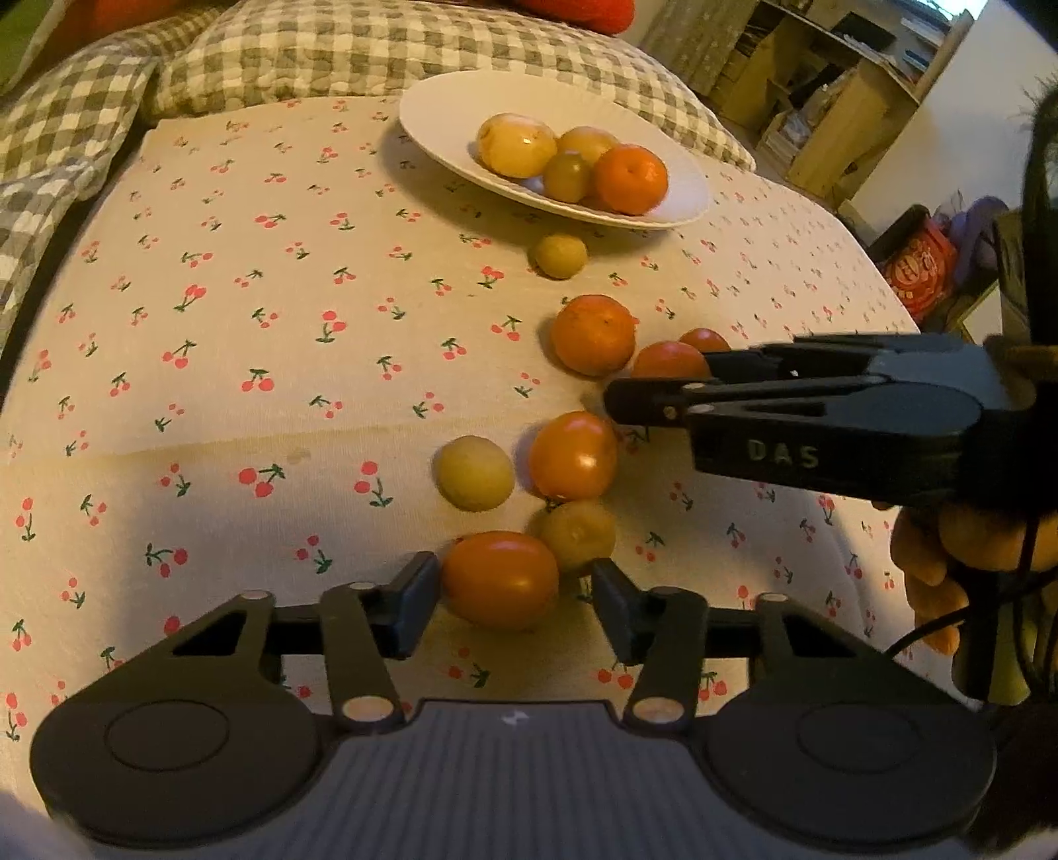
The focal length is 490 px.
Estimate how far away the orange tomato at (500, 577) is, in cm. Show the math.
True size ≈ 3.2 cm
Opposite edges: (500, 530), (500, 630)
Size in the image = 630 - 530 = 100 px
Distance = focal length · true size / size in the image = 490 · 3.2 / 100 = 15.7 cm
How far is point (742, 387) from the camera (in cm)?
14.2
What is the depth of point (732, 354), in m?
0.19
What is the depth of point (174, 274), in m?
0.19
